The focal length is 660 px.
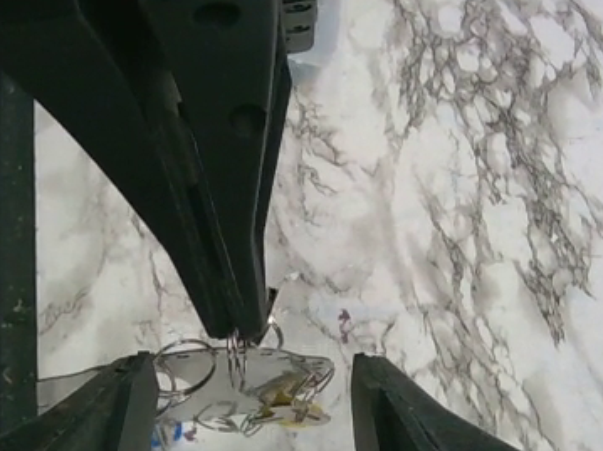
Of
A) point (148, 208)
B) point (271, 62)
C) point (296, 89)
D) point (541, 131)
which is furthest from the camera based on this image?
point (541, 131)

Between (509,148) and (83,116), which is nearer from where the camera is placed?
(83,116)

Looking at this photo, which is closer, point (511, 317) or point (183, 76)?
point (183, 76)

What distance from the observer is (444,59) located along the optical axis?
585mm

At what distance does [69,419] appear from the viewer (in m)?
0.097

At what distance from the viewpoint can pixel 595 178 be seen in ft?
1.890

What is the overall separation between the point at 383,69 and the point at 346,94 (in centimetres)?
4.5

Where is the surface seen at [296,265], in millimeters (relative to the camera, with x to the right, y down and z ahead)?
(-4, 29, 475)

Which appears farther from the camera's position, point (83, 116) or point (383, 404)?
point (83, 116)

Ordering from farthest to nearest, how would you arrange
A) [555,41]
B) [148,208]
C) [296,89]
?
[555,41], [296,89], [148,208]

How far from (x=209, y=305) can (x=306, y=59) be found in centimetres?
36.2

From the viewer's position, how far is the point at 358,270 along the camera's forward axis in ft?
1.593

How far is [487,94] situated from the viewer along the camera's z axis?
0.582m

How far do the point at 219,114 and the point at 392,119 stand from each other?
16.77 inches

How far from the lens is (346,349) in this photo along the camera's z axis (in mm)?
459

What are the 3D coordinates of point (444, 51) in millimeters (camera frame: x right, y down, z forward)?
(123, -150, 589)

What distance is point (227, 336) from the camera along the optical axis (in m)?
0.188

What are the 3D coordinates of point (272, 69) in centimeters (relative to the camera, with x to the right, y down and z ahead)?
(-0.5, -2.9, 12.6)

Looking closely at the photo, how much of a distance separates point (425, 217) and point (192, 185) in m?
0.381

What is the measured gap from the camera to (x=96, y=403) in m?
0.105

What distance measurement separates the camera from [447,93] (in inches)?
22.52

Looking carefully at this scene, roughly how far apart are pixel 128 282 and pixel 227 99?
0.332m

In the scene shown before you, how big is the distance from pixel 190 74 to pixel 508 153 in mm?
481
